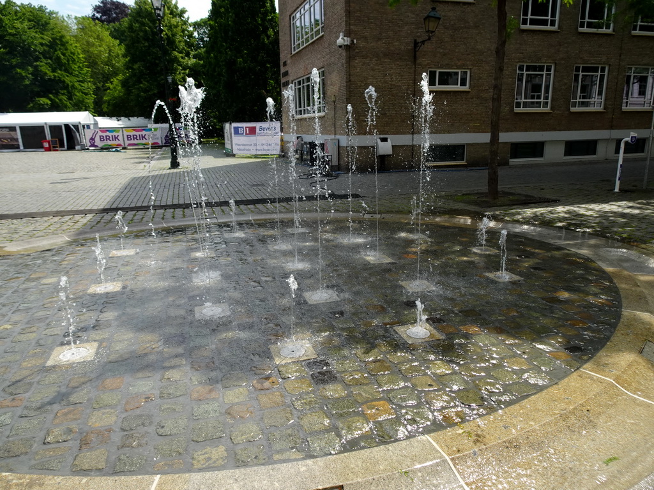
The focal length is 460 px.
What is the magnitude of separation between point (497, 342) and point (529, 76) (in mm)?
19195

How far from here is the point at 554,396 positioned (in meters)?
3.22

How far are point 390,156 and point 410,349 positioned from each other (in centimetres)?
1507

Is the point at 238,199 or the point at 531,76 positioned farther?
the point at 531,76

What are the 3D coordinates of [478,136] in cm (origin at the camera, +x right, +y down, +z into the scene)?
(640, -459, 1931)

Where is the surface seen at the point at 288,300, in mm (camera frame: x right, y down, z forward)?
(-427, 628, 5117)

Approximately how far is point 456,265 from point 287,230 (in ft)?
11.4

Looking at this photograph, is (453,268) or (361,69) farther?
(361,69)

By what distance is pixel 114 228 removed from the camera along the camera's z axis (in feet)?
29.4

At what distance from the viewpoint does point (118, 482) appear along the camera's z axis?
2.49 meters

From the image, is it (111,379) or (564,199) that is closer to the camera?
(111,379)

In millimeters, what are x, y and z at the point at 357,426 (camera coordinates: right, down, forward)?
(198, 1186, 2973)

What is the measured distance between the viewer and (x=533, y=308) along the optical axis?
4.82 meters

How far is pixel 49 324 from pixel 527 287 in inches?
208

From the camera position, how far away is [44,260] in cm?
690

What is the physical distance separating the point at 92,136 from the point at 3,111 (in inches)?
745

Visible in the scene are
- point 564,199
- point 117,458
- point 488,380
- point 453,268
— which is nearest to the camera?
point 117,458

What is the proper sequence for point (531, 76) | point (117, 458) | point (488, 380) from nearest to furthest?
point (117, 458) → point (488, 380) → point (531, 76)

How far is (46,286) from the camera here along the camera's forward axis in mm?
5738

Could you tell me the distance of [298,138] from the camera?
23219 millimetres

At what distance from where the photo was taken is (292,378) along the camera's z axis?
11.7 feet

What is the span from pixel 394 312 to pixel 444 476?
7.61 ft

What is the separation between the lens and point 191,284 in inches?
223
